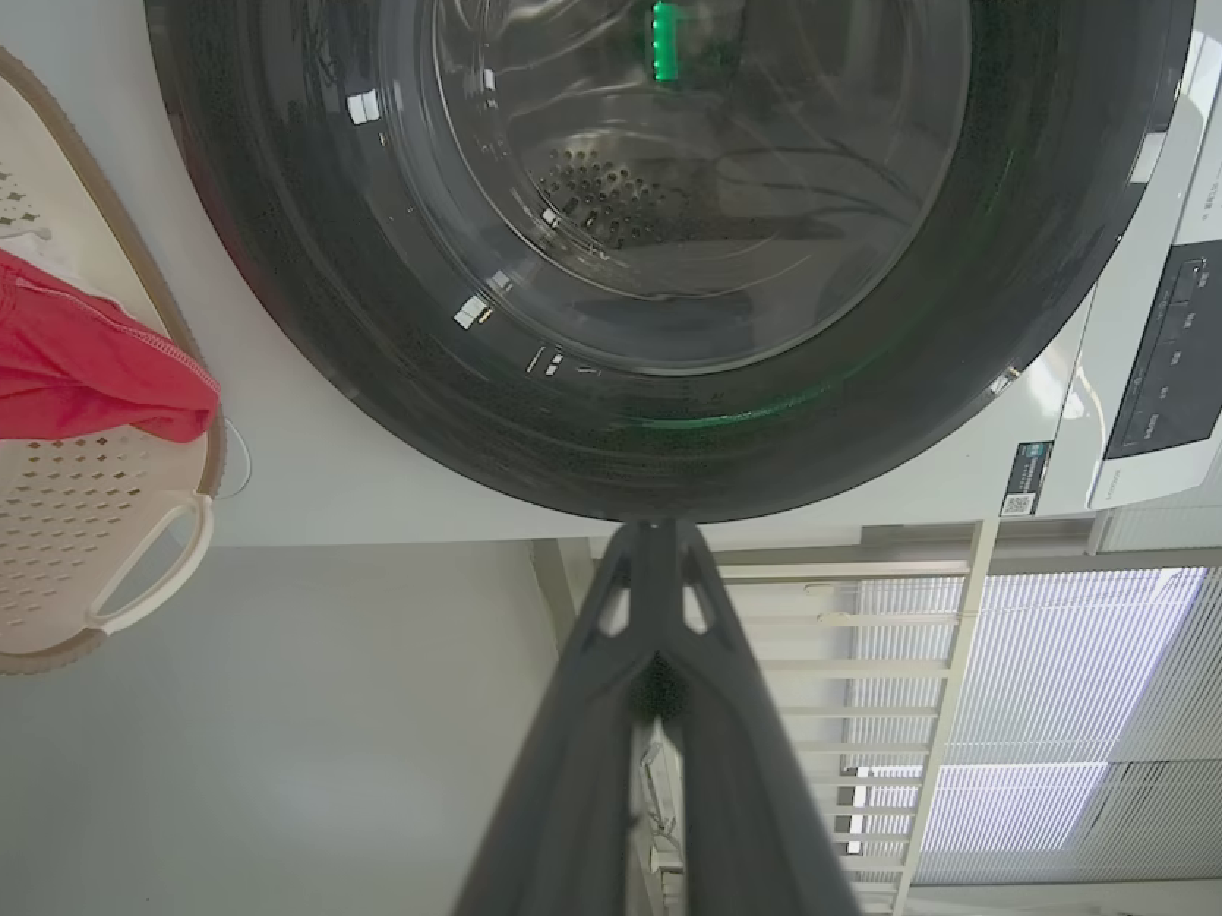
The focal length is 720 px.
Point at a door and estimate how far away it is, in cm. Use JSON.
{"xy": [303, 280], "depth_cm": 37.7}
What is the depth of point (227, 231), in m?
0.37
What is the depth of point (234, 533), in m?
0.56
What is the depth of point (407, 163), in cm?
39.8
